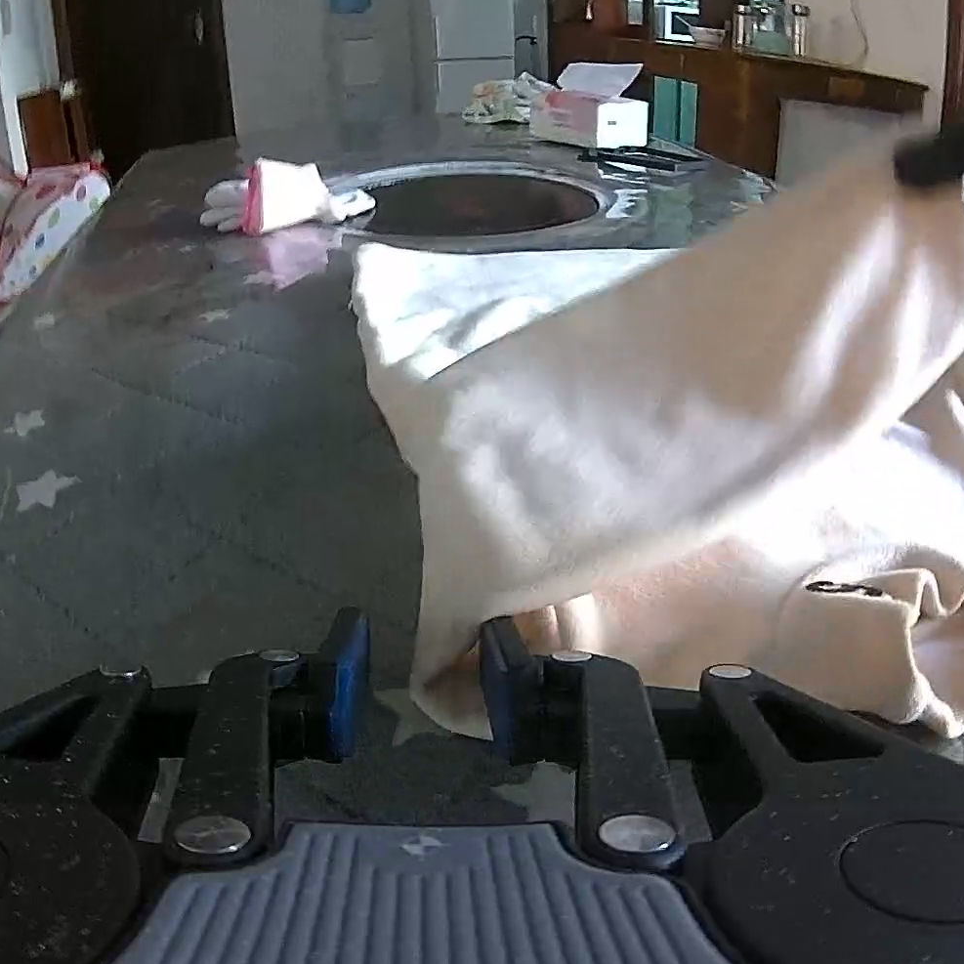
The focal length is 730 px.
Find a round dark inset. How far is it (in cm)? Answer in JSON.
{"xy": [444, 202], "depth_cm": 58.6}
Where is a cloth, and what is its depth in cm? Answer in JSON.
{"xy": [753, 444], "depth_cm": 17.3}
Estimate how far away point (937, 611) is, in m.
0.162
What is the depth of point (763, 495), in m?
0.168
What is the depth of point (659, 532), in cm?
16.5
